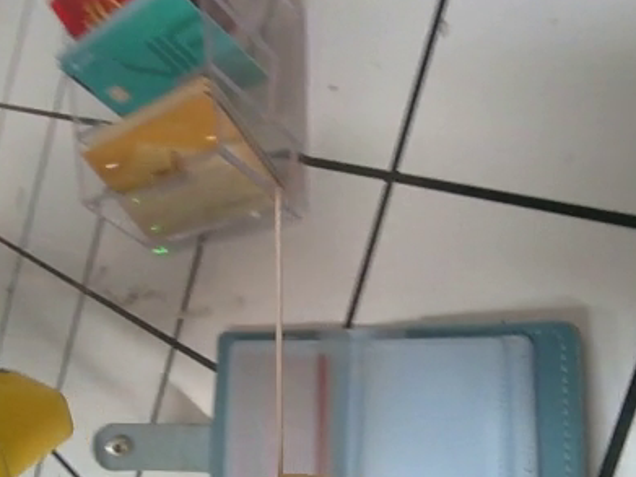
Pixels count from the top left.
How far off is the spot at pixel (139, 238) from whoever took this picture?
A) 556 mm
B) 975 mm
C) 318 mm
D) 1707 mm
C)
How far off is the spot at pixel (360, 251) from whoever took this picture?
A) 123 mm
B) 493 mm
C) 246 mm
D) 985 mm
C)
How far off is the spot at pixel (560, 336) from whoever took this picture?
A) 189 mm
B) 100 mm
A)
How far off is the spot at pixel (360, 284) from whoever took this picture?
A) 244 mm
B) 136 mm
A)
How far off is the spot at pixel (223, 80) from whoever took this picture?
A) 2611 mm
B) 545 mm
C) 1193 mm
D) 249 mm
D)
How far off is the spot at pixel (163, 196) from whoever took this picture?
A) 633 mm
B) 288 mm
B)
